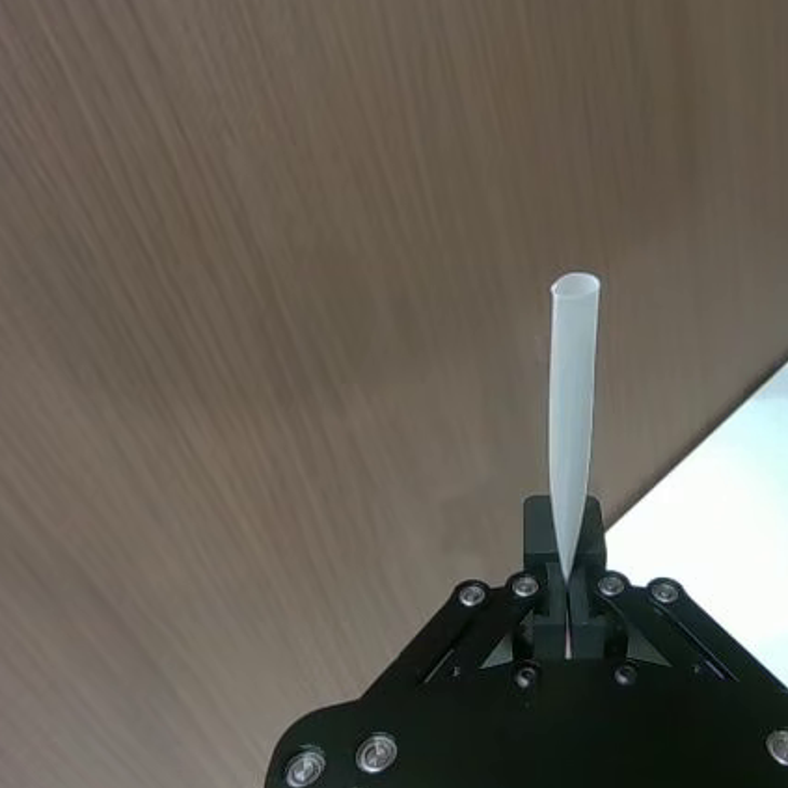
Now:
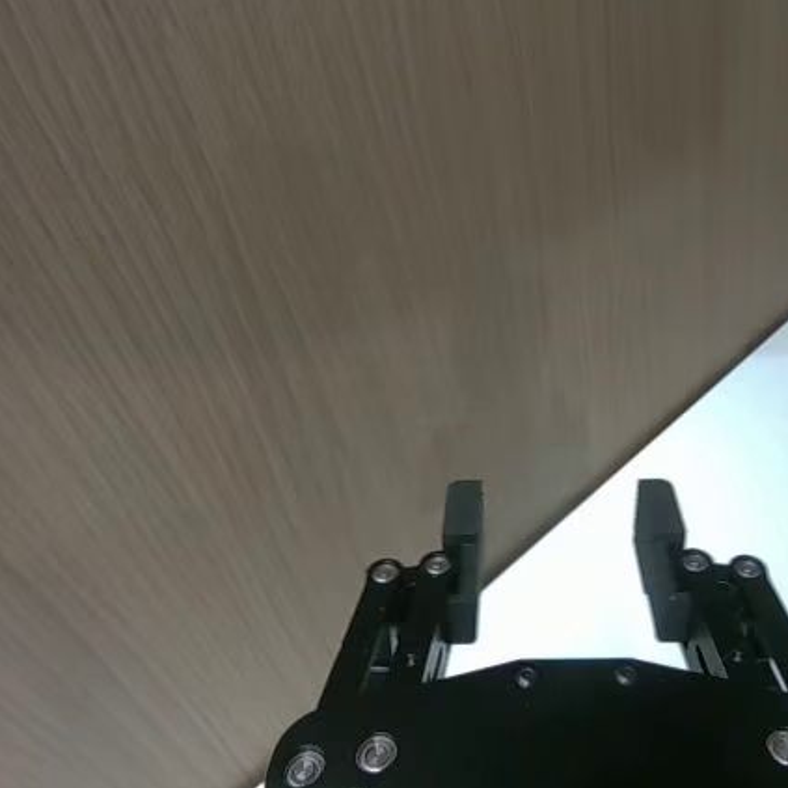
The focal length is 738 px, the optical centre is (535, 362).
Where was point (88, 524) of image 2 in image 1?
[158, 553]
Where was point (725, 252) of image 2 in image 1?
[716, 303]
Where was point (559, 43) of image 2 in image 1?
[548, 130]
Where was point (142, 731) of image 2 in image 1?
[200, 751]
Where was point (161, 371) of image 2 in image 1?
[219, 419]
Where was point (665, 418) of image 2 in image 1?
[671, 460]
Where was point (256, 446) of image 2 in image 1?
[298, 485]
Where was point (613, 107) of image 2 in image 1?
[600, 180]
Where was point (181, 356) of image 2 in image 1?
[236, 406]
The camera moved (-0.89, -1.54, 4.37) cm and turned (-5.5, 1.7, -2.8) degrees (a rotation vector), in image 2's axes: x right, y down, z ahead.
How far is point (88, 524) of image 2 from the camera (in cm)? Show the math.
Match in image 1: (158, 553)
Lens distortion: small
Without the rotation = (158, 553) rotated by (5.5, -1.7, 2.8) degrees = (130, 462)
Disparity in y = 462 − 524 = -62 px
Pixels from centre = 462 − 362 = 100 px
Depth = (focal length × move down − pixels from centre × move ahead) / disparity = (738 × (-1.54) − 100 × 4.37) / (-62) = (-1136.52 − 437) / (-62) = -1573.52 / (-62) = 25.4 cm
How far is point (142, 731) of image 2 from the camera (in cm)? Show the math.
Match in image 1: (200, 751)
Lens distortion: small
Without the rotation = (200, 751) rotated by (5.5, -1.7, 2.8) degrees = (172, 653)
Disparity in y = 653 − 731 = -78 px
Pixels from centre = 653 − 362 = 291 px
Depth = (focal length × move down − pixels from centre × move ahead) / disparity = (738 × (-1.54) − 291 × 4.37) / (-78) = (-1136.52 − 1271.67) / (-78) = -2408.19 / (-78) = 30.9 cm
